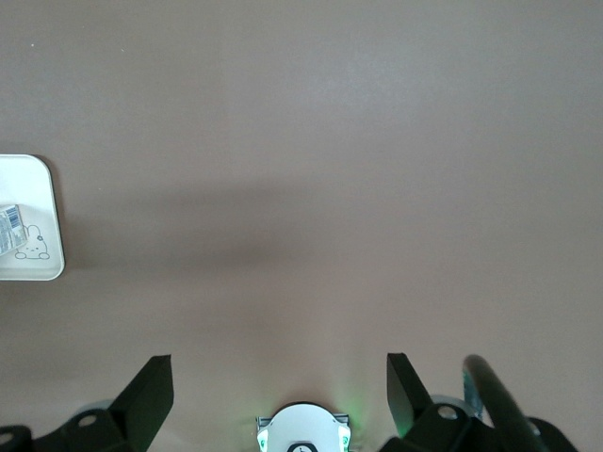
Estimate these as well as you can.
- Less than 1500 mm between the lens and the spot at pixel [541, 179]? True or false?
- True.
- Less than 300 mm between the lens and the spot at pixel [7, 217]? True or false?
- False.
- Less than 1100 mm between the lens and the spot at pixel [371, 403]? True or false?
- True.
